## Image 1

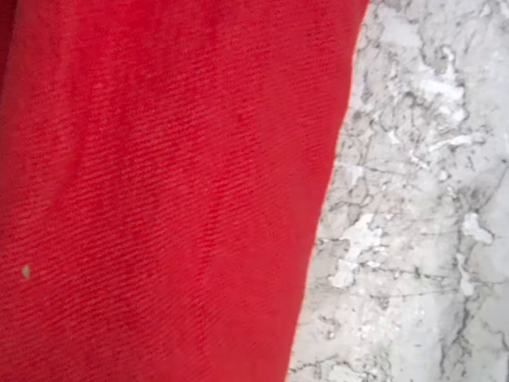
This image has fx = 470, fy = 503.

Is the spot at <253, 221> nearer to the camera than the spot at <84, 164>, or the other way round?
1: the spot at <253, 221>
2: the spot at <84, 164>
2
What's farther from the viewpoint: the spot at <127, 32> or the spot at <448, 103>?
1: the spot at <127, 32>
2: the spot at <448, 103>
2
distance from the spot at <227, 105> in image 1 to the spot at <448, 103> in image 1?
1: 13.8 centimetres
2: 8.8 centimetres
2
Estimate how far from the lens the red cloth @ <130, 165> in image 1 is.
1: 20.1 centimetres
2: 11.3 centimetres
2
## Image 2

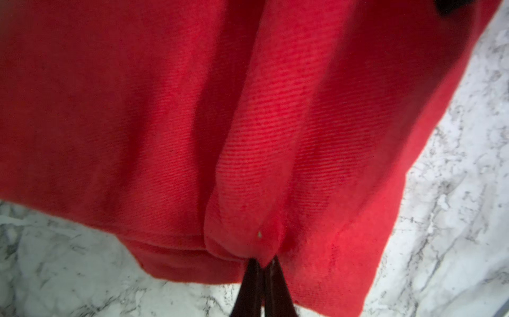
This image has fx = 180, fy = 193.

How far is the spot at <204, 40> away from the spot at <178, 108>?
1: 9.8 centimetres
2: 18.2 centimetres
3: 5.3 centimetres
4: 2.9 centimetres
4
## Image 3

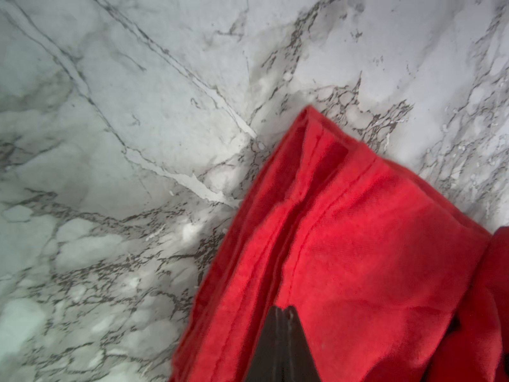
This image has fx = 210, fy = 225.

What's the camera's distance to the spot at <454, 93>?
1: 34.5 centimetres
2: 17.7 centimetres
2
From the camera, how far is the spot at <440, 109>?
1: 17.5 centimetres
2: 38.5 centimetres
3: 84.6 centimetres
1
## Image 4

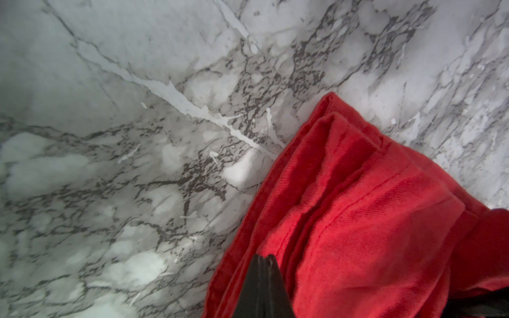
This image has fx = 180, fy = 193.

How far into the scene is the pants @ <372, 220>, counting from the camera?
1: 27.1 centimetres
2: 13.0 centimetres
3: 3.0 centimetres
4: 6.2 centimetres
2
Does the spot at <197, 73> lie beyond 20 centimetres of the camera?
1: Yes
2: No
2
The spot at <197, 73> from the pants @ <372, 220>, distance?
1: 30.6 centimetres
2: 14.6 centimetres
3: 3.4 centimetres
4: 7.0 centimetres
2
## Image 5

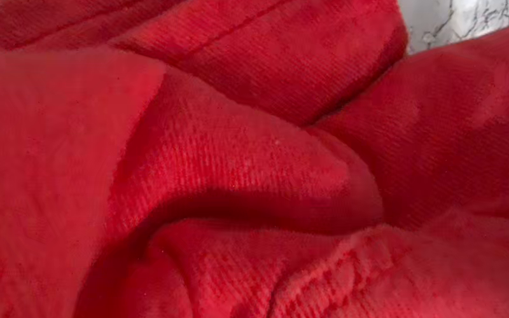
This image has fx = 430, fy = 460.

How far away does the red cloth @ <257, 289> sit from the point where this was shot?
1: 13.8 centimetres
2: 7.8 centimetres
2
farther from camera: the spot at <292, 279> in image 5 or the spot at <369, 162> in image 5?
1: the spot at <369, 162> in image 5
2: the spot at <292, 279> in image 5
1
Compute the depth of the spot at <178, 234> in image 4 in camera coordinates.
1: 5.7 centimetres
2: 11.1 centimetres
2
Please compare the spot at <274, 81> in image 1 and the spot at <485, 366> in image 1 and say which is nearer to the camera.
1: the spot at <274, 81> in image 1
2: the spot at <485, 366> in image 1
1
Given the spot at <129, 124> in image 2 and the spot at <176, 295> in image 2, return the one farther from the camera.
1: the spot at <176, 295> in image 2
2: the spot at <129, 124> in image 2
1
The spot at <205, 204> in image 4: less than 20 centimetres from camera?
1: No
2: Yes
2
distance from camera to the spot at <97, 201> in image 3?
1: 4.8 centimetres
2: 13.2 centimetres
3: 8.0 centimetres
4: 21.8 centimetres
2
